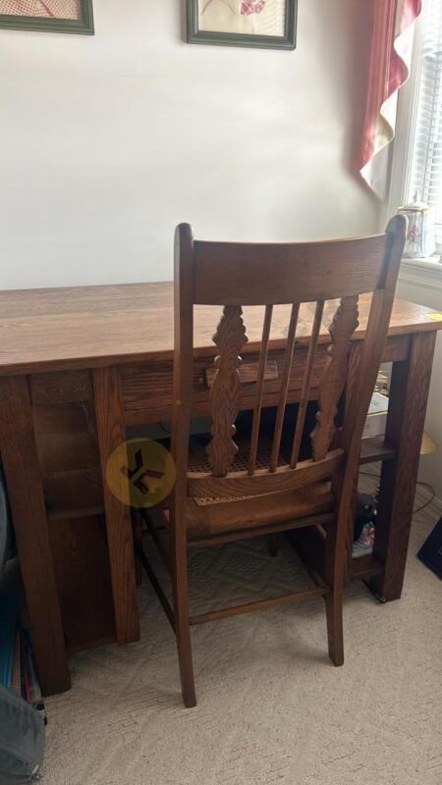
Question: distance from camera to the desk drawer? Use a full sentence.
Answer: The desk drawer sits 1.65 m from the camera.

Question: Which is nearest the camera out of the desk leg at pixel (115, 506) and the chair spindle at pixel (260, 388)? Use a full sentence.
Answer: Weighing the desk leg at pixel (115, 506) against the chair spindle at pixel (260, 388) for camera distance, the nearer is the chair spindle.

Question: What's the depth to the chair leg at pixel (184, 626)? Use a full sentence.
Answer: In camera coordinates, the chair leg at pixel (184, 626) has a depth of 1.70 m.

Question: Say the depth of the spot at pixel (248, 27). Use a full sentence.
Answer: The distance between the lens and the spot at pixel (248, 27) is 2.23 m.

